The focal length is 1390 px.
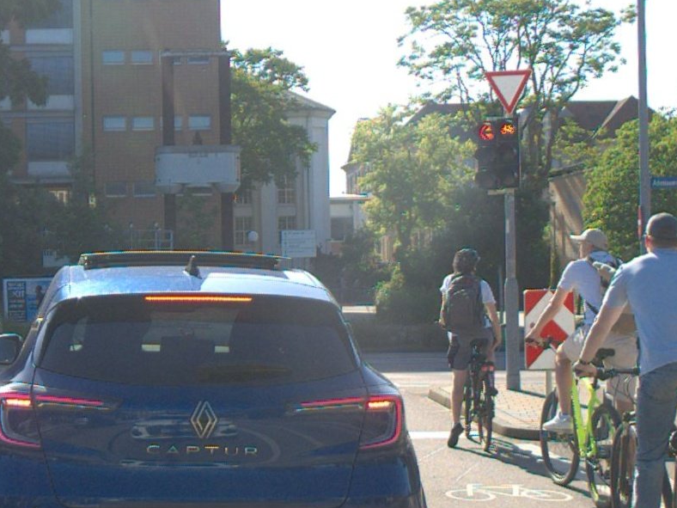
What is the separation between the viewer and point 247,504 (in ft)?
15.8

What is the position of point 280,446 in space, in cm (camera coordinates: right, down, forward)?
(-20, 64, 488)

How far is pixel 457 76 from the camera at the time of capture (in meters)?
73.6

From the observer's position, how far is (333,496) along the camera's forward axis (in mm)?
4827

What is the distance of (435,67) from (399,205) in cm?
814

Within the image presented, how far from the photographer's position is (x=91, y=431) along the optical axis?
4.77 m

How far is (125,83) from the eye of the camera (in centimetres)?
7881

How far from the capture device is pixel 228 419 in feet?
15.6

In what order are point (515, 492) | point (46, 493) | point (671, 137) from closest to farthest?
point (46, 493)
point (515, 492)
point (671, 137)

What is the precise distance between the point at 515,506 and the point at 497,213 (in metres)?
31.0

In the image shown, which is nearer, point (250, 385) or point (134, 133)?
point (250, 385)

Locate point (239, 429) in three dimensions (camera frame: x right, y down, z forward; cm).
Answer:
(-35, 58, 485)

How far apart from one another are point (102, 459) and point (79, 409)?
0.24m

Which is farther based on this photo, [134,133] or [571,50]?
[134,133]

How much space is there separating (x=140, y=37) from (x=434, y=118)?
693 inches

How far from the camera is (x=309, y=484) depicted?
4.88m

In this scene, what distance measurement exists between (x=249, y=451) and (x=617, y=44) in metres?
70.7

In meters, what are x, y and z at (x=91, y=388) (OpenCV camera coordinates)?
(-0.87, 0.45, 4.82)

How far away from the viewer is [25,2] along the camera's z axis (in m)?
54.8

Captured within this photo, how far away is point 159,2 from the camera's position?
7920cm

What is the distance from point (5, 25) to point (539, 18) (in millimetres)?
27101

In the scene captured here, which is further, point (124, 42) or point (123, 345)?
point (124, 42)

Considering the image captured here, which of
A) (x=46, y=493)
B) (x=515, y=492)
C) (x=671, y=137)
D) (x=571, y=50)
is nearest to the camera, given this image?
(x=46, y=493)
